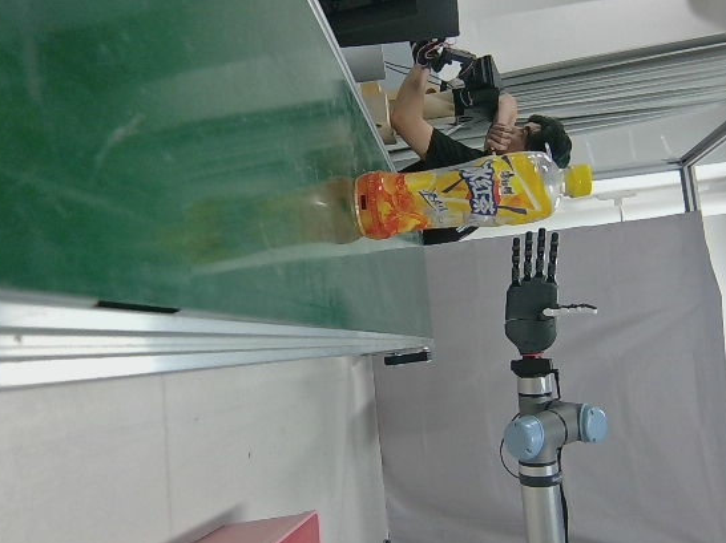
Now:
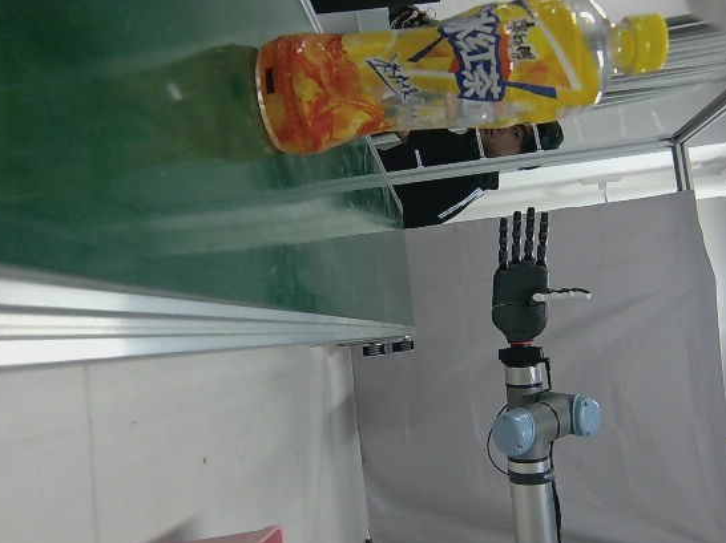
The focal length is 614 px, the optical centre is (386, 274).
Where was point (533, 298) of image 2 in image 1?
[544, 312]
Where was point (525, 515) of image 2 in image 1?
[535, 515]
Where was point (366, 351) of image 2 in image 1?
[387, 361]
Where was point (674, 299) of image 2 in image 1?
[681, 315]
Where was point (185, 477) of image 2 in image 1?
[234, 468]
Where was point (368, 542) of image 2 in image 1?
[387, 542]
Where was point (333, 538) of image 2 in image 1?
[355, 535]
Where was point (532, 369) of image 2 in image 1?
[542, 380]
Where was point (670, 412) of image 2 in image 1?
[677, 423]
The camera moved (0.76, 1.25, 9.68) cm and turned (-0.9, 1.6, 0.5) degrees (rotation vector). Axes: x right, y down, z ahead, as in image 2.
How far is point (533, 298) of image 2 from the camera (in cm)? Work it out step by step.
In image 1: (544, 312)
Lens distortion: small
Without the rotation = (544, 312) rotated by (0.9, -1.6, -0.5) degrees = (526, 301)
Parallax in x = 526 - 533 = -7 px, too small to triangulate
Estimated depth ≈ 121.4 cm
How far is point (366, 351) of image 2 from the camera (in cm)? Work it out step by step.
In image 1: (387, 361)
Lens distortion: small
Without the rotation = (387, 361) rotated by (0.9, -1.6, -0.5) degrees = (371, 351)
Parallax in x = 371 - 366 = 5 px, too small to triangulate
Estimated depth ≈ 131.6 cm
